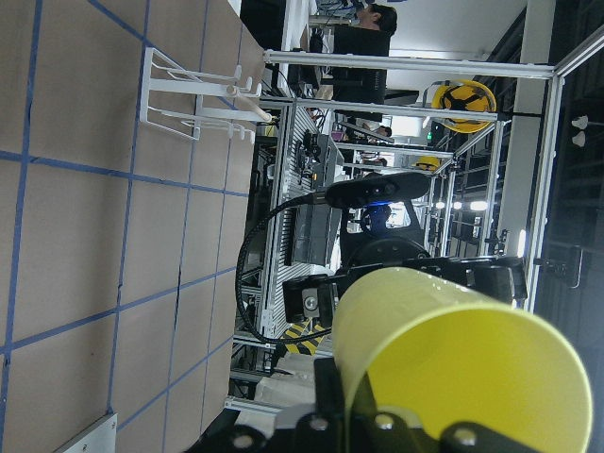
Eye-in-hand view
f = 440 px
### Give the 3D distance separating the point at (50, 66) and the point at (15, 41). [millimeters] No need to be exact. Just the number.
58

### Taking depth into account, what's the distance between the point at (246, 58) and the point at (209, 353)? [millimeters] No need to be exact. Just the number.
874

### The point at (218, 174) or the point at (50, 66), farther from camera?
point at (218, 174)

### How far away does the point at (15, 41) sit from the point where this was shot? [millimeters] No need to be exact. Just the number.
507

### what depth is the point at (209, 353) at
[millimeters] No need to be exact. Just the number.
1288

